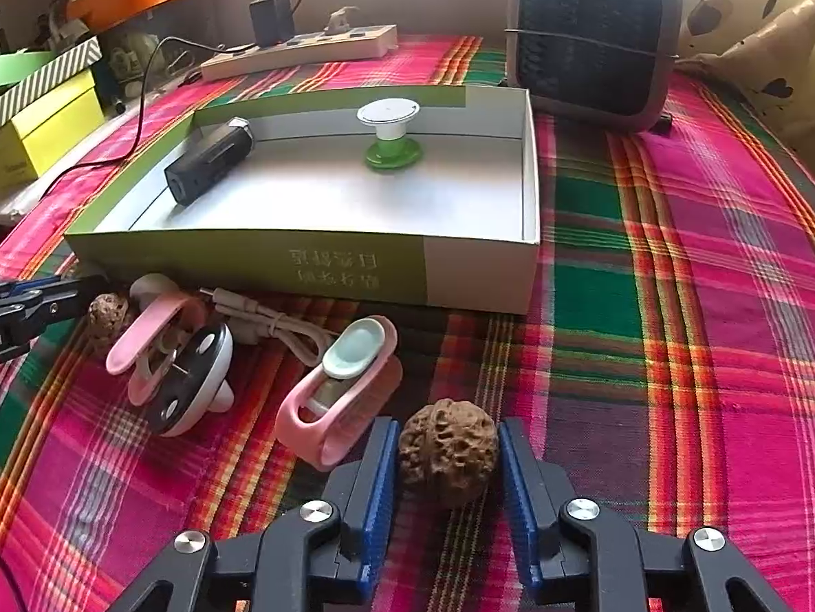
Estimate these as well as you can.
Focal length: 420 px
After a 90-degree counterclockwise rotation of the image, is the wrinkly brown walnut near column 448, row 447 positioned above or below the grey square fan heater near column 593, row 15?
below
Which way in the image would the wrinkly brown walnut near column 448, row 447 need to slide to cover the grey square fan heater near column 593, row 15, left or right?
right
To make 'the wrinkly brown walnut near column 448, row 447 is ___ the camera than the grey square fan heater near column 593, row 15' false, which would you put in the blank, farther from or closer to?
farther from
